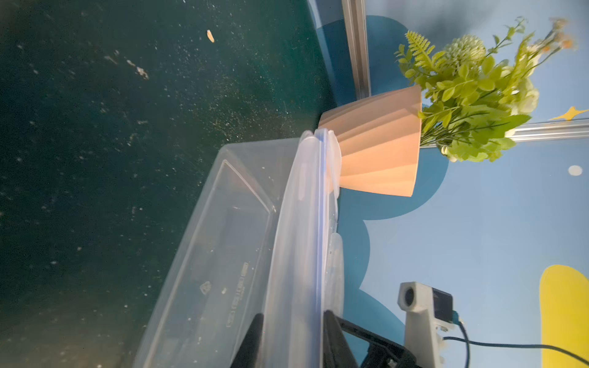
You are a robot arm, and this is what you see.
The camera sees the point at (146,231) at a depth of 0.129m.
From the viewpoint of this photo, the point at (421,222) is 0.612m away.
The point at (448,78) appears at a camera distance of 0.318m.
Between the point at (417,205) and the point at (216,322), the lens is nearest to the point at (216,322).
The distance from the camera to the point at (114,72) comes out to 0.109m.
